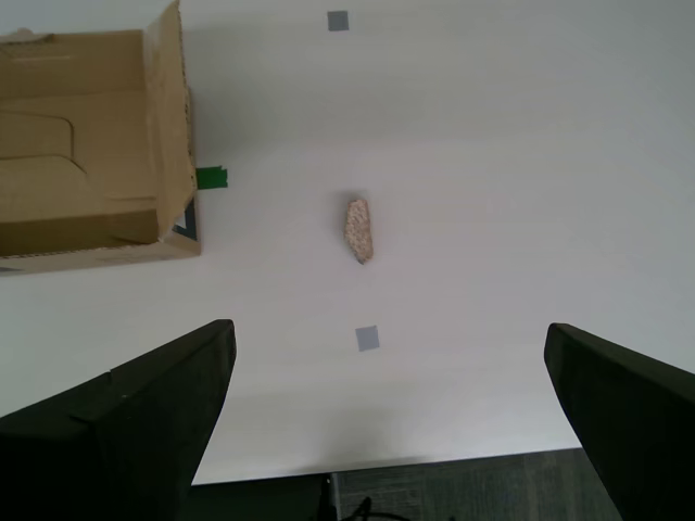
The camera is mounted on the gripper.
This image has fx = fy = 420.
The depth of the surface at (414, 329) is 47 centimetres.
In camera coordinates, the surface at (572, 162) has a depth of 50 centimetres.
Looking at the surface at (595, 423) and the surface at (339, 200), what sits nearer the lens is the surface at (595, 423).
The depth of the surface at (317, 440) is 45 centimetres.
From where the picture was taken, the surface at (253, 406) is about 46 centimetres away.
The distance from the camera to the surface at (382, 444) is 45 centimetres.
